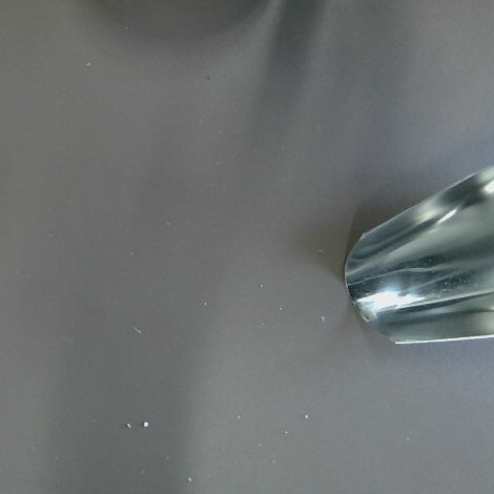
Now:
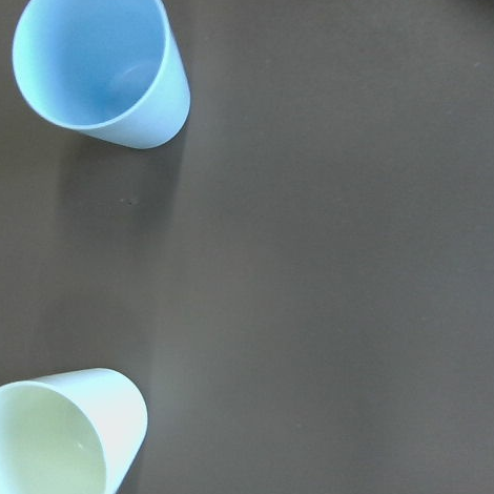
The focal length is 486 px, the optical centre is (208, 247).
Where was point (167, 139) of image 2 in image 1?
out of view
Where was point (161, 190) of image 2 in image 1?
out of view
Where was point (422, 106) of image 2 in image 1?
[44, 89]
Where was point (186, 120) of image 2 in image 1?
out of view
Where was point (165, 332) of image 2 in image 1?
out of view
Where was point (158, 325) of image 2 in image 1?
out of view
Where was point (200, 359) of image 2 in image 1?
out of view
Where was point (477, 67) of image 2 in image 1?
[91, 63]
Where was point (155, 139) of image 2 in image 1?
out of view
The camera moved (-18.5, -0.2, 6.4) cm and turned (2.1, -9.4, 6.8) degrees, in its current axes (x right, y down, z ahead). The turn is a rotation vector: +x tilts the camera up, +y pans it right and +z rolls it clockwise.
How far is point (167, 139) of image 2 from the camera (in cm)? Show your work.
Same point in image 1: out of view, so can't triangulate
Depth by eye: about 29.8 cm
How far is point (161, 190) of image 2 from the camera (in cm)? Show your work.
Same point in image 1: out of view, so can't triangulate
Depth by eye: about 30.2 cm
